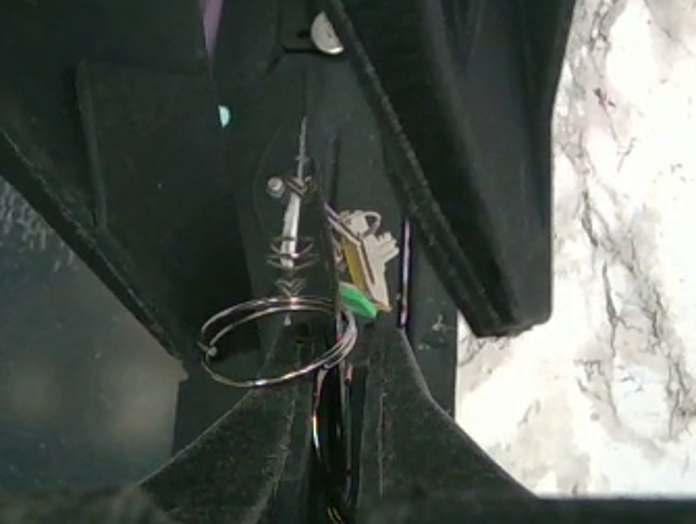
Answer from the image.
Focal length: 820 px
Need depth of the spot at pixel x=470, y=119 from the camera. The depth is 8.8 cm.
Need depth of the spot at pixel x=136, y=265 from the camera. The depth is 12.0 cm.
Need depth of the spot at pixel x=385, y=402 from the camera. The depth is 10.3 cm.
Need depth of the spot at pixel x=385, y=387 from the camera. The depth is 10.8 cm.
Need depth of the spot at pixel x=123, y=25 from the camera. The depth is 12.6 cm.
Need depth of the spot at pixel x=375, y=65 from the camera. The depth is 8.3 cm.
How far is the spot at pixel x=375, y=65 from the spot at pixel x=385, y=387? Around 4.5 cm.
